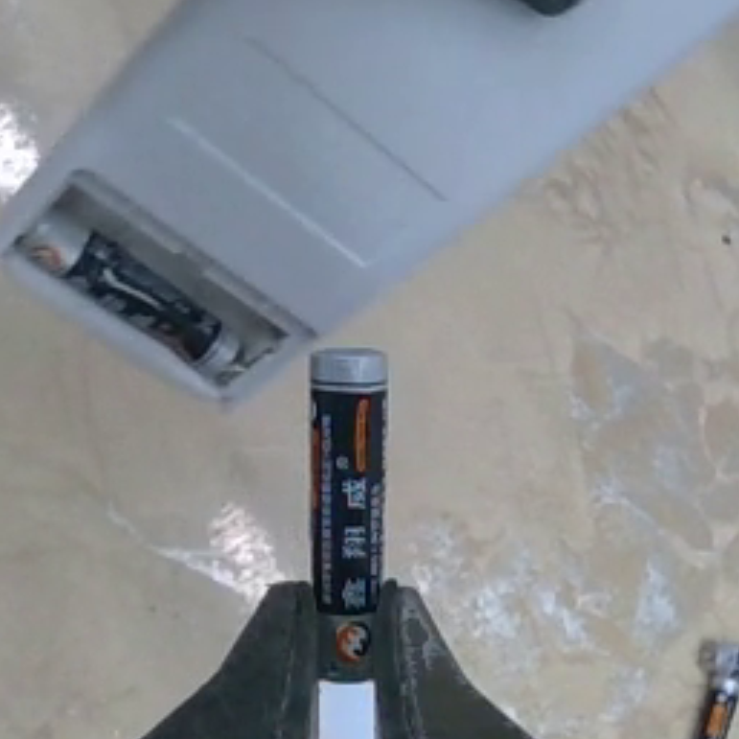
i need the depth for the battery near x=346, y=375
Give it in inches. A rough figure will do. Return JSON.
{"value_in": 5}
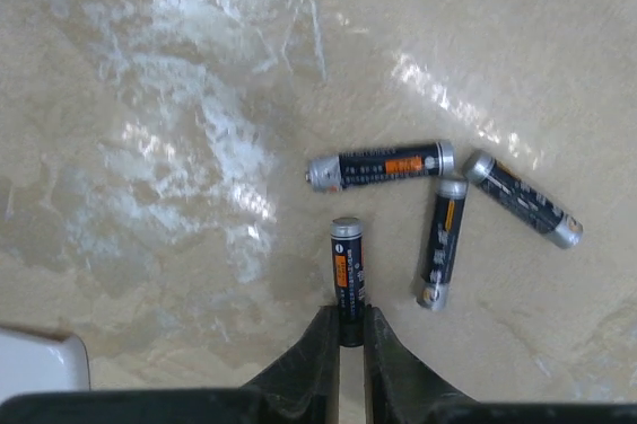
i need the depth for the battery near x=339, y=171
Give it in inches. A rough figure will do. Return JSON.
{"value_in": 5}
